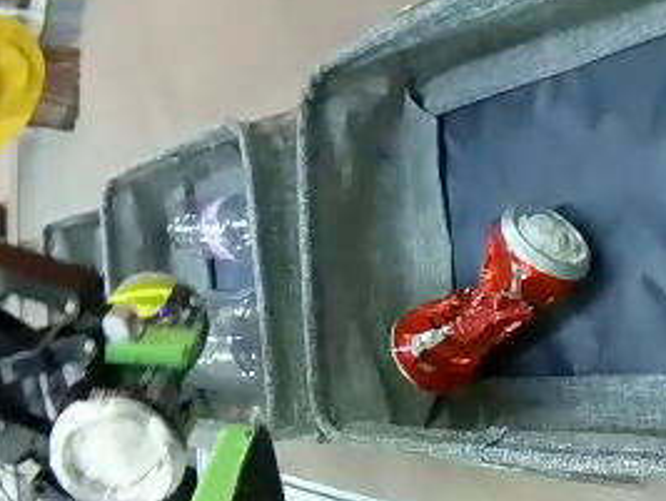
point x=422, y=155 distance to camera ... 55.4 centimeters
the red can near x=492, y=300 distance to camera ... 46.0 centimeters
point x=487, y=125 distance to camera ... 51.0 centimeters
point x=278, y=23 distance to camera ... 75.4 centimeters
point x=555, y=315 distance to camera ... 47.0 centimeters
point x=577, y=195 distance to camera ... 45.3 centimeters
